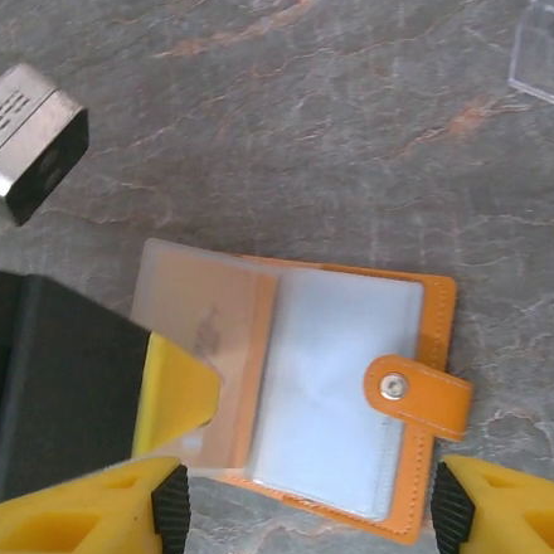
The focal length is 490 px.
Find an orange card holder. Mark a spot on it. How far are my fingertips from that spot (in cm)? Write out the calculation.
Where the fingertips would meet: at (310, 478), depth ≈ 9.3 cm
Orange card holder: at (335, 373), depth ≈ 20.1 cm
Forward = object depth - fingertip depth = 20.1 - 9.3 = 10.8 cm
Right of the fingertips ≈ 1.1 cm
Down from the fingertips ≈ -0.2 cm
Distance = √(forward² + right² + down²) = √(10.8² + 1.1² + (-0.2)²) = 10.9 cm
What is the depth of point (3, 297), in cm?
13.0
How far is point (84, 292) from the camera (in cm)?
27.5
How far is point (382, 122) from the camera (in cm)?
22.6
